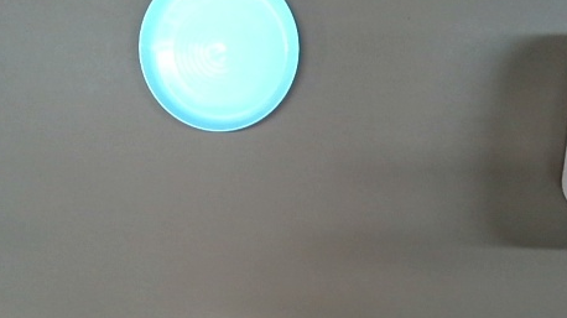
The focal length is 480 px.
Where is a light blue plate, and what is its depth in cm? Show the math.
Position in the image: (219, 31)
Endpoints: (139, 47), (298, 47)
Size in pixels = 298 - 139 = 159 px
Physical size ≈ 18.5 cm
Depth = focal length × physical size / size in pixels = 480 × 18.5 / 159 = 55.8 cm
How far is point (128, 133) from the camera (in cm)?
59.4
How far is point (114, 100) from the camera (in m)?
0.586
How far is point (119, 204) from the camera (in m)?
0.613
